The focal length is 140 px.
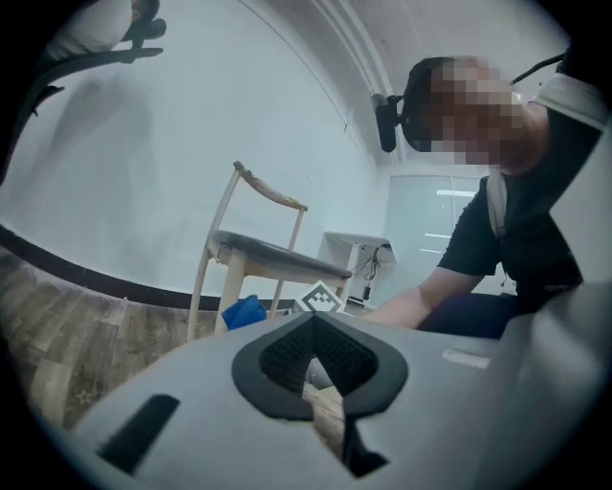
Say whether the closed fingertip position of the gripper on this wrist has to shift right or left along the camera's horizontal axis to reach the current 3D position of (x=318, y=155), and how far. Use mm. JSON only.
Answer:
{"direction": "right", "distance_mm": 81}

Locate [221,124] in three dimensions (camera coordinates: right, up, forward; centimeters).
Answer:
(-48.0, 65.2, 57.8)

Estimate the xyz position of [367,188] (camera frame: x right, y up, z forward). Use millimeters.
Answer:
(965, 933, 2206)

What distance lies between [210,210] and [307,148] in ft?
3.04

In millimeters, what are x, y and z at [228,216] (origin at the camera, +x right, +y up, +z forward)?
(-444, 150, 719)

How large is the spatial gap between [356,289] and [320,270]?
2143 millimetres

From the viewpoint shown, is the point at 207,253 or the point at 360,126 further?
the point at 360,126

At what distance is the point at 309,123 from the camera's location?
106.8cm

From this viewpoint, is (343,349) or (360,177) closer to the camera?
(343,349)

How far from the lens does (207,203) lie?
0.62 meters

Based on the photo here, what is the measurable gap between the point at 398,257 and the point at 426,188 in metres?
1.36

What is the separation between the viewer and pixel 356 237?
1.25 meters

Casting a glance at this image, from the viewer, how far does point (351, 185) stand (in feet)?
5.81

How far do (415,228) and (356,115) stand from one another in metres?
2.02

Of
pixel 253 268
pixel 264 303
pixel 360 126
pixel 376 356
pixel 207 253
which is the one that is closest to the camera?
pixel 376 356

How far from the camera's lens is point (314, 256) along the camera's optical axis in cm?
134.8

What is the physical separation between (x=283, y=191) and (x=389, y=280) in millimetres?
1985

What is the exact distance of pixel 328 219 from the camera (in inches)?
57.14

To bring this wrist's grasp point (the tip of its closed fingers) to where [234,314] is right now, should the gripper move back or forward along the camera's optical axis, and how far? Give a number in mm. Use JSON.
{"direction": "forward", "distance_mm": 90}

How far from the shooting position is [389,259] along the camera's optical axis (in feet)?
5.59

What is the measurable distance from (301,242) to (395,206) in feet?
6.57

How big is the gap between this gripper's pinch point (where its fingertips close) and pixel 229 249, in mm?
193

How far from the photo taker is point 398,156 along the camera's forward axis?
230.5 cm

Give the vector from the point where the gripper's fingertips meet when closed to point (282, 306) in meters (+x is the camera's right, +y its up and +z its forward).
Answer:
(-0.226, -0.457, 0.998)

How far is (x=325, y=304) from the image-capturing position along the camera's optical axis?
22.8cm

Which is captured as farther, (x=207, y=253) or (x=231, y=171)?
(x=231, y=171)

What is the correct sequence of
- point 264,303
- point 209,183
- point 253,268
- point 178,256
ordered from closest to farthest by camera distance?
point 253,268 → point 178,256 → point 209,183 → point 264,303
